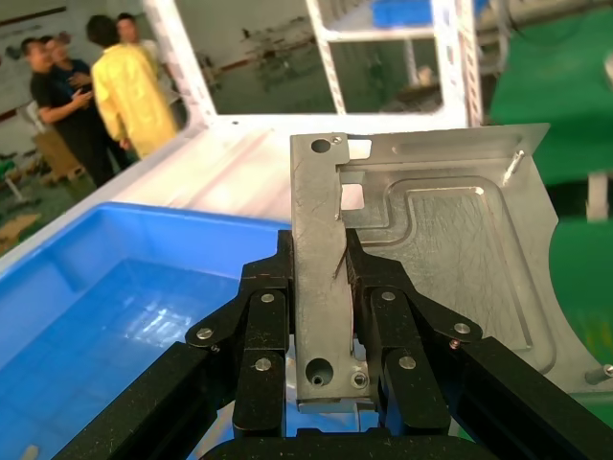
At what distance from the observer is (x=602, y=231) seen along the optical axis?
0.724m

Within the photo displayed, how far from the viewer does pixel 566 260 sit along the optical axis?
69.2 cm

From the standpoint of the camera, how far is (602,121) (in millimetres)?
1172

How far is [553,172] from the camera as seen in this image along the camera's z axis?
1299mm

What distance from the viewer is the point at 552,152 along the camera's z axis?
126.3cm
